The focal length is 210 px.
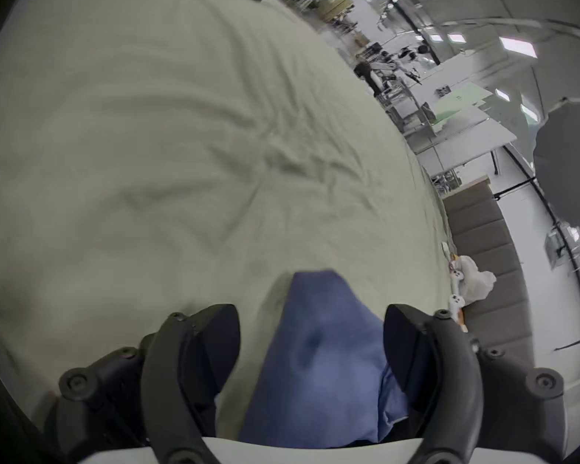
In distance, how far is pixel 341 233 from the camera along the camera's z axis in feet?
0.766

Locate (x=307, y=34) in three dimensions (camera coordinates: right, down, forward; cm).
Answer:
(3.7, -68.2, 50.5)

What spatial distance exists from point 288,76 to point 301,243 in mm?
277

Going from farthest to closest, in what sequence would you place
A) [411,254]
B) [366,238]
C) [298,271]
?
[411,254], [366,238], [298,271]

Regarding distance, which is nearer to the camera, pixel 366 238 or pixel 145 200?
pixel 145 200

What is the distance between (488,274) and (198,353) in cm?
104.4

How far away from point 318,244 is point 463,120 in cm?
422.4

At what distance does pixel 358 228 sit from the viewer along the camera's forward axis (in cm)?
26.3

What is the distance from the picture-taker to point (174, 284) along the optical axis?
0.358 feet

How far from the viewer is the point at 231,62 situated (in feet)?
0.651

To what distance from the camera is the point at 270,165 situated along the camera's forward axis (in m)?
0.190

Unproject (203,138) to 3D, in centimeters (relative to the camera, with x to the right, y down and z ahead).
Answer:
(-7.2, -7.3, 14.9)

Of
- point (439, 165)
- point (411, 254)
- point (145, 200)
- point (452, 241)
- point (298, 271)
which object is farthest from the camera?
point (439, 165)

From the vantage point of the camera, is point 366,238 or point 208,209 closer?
point 208,209

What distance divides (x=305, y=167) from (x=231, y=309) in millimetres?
171

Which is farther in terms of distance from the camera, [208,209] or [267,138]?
[267,138]

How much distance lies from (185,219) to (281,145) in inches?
5.19

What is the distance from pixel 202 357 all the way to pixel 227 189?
11.5cm

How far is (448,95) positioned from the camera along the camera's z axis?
9.193 feet

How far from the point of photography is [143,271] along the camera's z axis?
9.8cm

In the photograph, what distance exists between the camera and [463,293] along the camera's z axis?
2.125 feet

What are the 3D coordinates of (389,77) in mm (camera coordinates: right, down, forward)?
(1870, -3011, 2994)

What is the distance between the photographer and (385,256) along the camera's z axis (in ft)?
0.970
